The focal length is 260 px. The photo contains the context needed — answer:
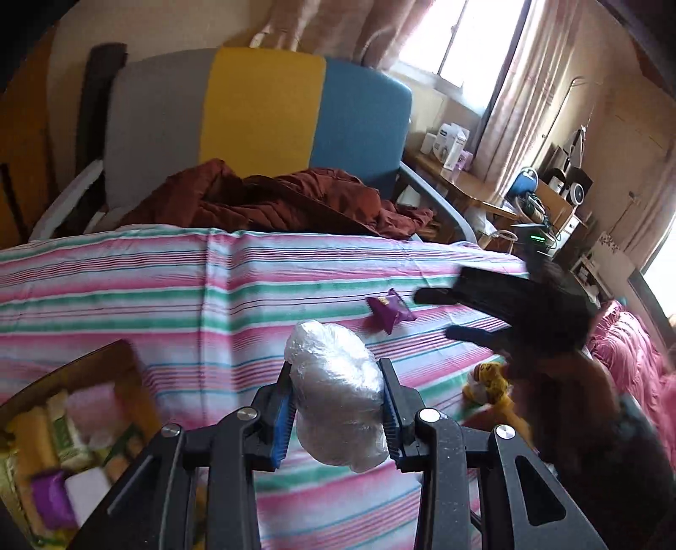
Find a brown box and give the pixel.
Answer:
[64, 432]

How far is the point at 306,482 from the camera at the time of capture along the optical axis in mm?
188

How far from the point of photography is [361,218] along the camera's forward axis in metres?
0.555

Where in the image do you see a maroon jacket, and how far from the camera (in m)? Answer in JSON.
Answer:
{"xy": [262, 203], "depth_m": 0.476}

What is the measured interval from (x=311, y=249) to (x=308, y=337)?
321 mm

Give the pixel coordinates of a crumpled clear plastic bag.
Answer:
(338, 394)

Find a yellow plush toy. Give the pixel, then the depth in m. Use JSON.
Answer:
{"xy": [486, 379], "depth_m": 0.267}

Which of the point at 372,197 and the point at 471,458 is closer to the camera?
the point at 471,458

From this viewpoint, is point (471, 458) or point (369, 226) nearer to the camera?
point (471, 458)

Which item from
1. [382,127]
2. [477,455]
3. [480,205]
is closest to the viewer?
[477,455]

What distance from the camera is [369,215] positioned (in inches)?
22.41

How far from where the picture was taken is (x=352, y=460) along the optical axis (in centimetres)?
10.0

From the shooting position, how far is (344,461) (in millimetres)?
101

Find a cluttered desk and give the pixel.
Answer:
(507,199)

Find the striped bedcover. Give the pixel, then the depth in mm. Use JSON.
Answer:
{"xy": [169, 288], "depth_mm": 284}

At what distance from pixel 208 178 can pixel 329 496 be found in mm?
557

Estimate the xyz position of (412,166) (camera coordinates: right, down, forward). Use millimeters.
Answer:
(376, -635, 1125)

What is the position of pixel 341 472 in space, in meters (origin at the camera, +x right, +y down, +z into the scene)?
(0.004, 0.164, 0.202)

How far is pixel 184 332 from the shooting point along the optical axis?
25.3 centimetres

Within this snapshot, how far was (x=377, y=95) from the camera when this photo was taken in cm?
73.0

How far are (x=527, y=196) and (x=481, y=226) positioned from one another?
3.186ft

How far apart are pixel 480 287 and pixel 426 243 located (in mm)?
378

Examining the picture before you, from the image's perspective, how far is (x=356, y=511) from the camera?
17.6cm
